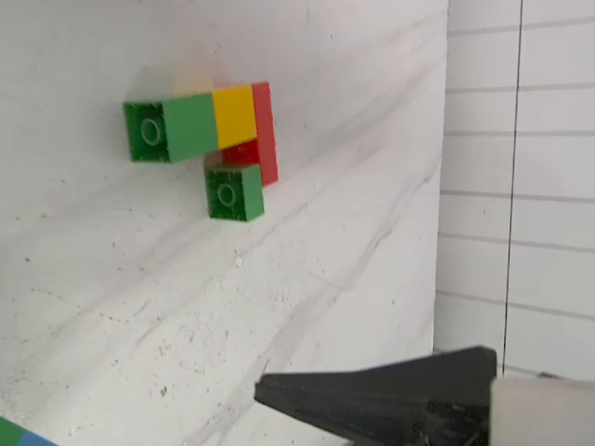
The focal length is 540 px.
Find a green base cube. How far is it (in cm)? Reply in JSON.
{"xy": [170, 129], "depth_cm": 28.4}
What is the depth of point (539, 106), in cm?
73.9
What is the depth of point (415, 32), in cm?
67.7
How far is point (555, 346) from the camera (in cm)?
71.1
